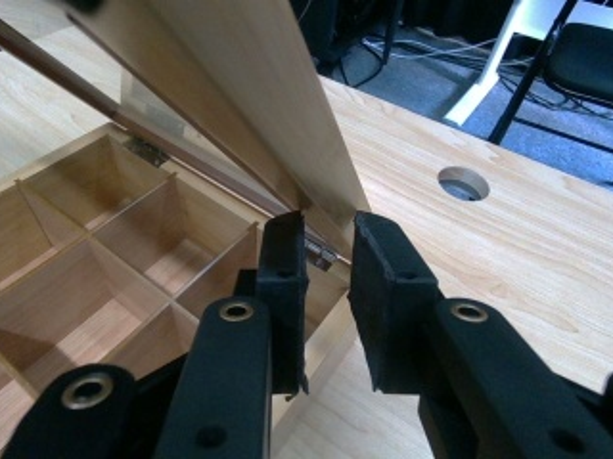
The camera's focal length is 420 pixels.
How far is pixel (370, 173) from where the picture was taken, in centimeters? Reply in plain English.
From the lens, pixel (370, 173) is about 40.8 cm away.
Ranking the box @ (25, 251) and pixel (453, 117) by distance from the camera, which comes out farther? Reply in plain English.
Measured from the camera, the farther of the box @ (25, 251) and pixel (453, 117) is pixel (453, 117).
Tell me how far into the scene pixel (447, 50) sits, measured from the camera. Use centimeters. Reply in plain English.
Pixel (447, 50) has a depth from the camera of 194.5 cm.
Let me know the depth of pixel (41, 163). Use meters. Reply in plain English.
Seen from the camera, pixel (41, 163) lies at a depth of 0.266 m.
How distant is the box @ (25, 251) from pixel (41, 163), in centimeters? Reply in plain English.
Taking depth into account, pixel (41, 163) and the box @ (25, 251) are 6.5 cm apart.
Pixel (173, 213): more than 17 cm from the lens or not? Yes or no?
yes
